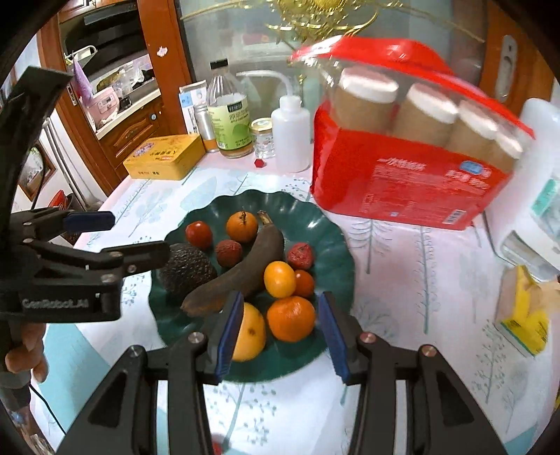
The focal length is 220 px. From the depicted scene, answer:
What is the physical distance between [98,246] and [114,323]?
170 millimetres

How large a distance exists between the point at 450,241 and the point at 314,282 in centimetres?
23.0

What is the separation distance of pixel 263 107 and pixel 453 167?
0.320 m

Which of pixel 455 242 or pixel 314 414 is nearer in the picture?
pixel 314 414

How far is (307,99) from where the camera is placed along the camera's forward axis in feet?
1.174

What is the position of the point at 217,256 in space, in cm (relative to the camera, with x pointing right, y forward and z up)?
(-7.0, 23.0, -1.7)

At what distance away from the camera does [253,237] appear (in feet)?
0.841

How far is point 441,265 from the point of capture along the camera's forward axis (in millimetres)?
233

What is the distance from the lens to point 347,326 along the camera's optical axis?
0.283 feet

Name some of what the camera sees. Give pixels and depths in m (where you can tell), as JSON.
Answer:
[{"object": "dark green scalloped plate", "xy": [336, 245], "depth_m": 0.238}, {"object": "tissue pack", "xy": [525, 315]}, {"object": "yellow citrus", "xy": [279, 279], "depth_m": 0.191}, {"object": "blackened banana", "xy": [242, 277], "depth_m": 0.199}, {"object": "dark avocado", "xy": [189, 270], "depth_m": 0.196}, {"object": "tomato", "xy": [198, 235], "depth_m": 0.250}]

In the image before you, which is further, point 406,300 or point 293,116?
point 293,116

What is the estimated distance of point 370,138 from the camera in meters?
0.165

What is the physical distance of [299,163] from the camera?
33.8 centimetres

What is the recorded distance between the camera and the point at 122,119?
2.653ft

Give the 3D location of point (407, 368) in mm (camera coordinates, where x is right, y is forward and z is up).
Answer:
(48, 60, -48)

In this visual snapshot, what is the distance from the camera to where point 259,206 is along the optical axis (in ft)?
0.939

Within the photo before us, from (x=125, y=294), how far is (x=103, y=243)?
0.140 metres

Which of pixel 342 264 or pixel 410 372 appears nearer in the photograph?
pixel 410 372
